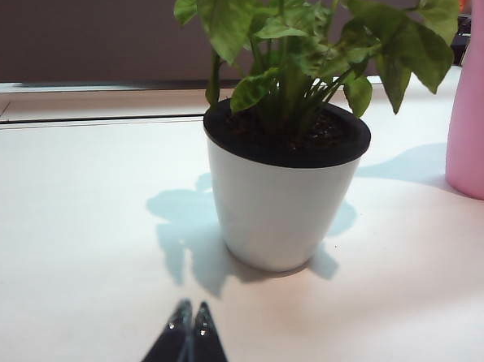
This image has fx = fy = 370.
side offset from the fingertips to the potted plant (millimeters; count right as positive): 47
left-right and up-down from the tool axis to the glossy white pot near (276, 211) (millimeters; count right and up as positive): [42, -82]
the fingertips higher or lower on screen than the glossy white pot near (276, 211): lower
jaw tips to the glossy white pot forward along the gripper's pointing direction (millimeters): 161
